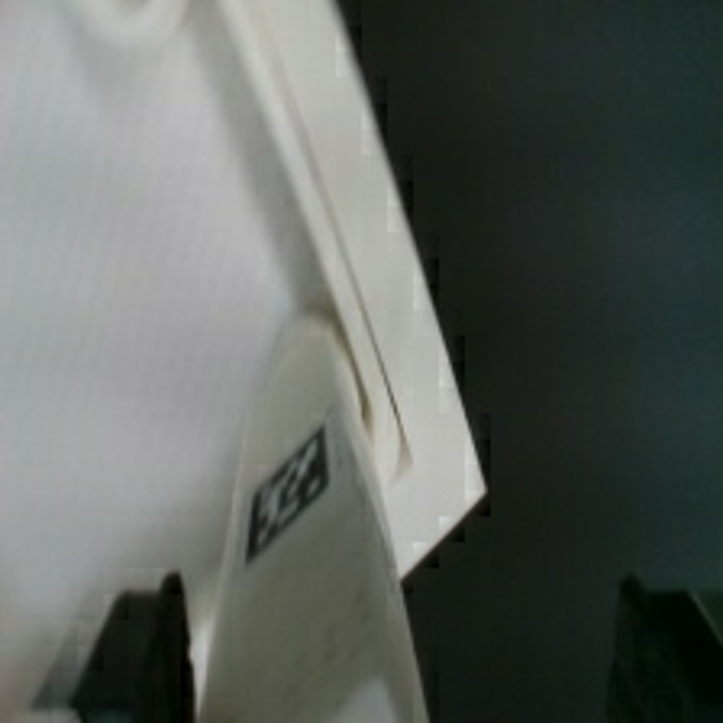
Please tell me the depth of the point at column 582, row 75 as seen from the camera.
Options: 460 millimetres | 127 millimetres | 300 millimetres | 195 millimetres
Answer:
195 millimetres
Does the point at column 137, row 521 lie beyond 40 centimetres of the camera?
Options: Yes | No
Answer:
No
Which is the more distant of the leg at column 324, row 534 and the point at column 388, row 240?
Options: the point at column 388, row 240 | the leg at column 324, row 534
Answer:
the point at column 388, row 240
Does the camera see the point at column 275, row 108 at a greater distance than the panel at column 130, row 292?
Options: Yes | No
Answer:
No
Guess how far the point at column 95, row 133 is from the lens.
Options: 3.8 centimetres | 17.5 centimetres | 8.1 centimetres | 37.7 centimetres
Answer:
17.5 centimetres
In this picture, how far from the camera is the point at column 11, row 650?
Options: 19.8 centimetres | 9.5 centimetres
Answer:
19.8 centimetres
